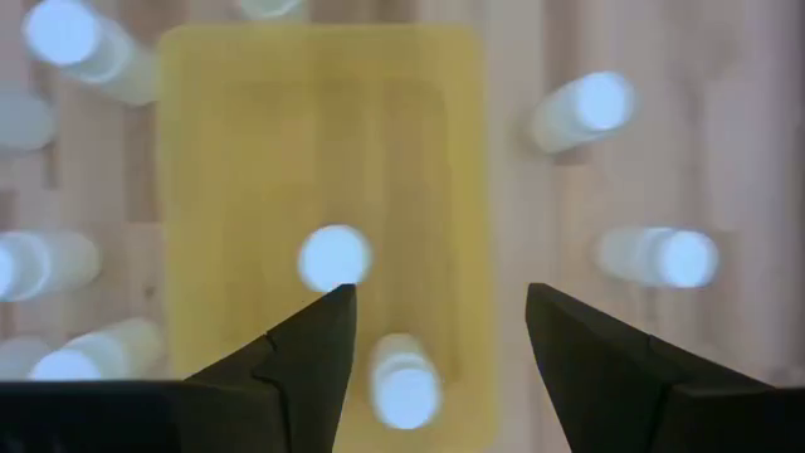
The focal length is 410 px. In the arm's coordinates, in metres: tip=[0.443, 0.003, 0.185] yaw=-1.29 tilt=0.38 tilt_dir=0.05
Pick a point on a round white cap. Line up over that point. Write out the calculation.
Round white cap: at (605, 93)
Going straight down, the gripper lands at: (395, 258)
Gap right in the picture ~ 0.121 m
Gap up in the picture ~ 0.101 m
Picture right, in the arm's axes = (cos(yaw), sin(yaw)) = (cos(-1.29), sin(-1.29)) = (0.277, -0.961)
Picture up, in the arm's axes = (-sin(yaw), cos(yaw)) = (0.961, 0.277)
Move = gap right * picture right + gap up * picture up = 0.121 * (0.277, -0.961) + 0.101 * (0.961, 0.277) = (0.131, -0.088) m
Target = tip + move = (0.443, 0.003) + (0.131, -0.088) = (0.574, -0.085) m
Length of the move = sqrt(0.131**2 + (-0.088)**2) = 0.158 m
Lined up before moving (within 0.02 m)? 0.158 >= 0.02, so no
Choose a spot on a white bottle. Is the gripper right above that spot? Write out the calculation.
White bottle: at (585, 111)
Going straight down, the gripper lands at: (395, 258)
Gap right in the picture ~ 0.108 m
Gap up in the picture ~ 0.091 m
Picture right, in the arm's axes = (cos(yaw), sin(yaw)) = (cos(-1.29), sin(-1.29)) = (0.277, -0.961)
Picture up, in the arm's axes = (-sin(yaw), cos(yaw)) = (0.961, 0.277)
Move = gap right * picture right + gap up * picture up = 0.108 * (0.277, -0.961) + 0.091 * (0.961, 0.277) = (0.117, -0.079) m
Target = tip + move = (0.443, 0.003) + (0.117, -0.079) = (0.560, -0.076) m
Length of the move = sqrt(0.117**2 + (-0.079)**2) = 0.141 m
Lined up (within 0.02 m)? 0.141 >= 0.02, so no
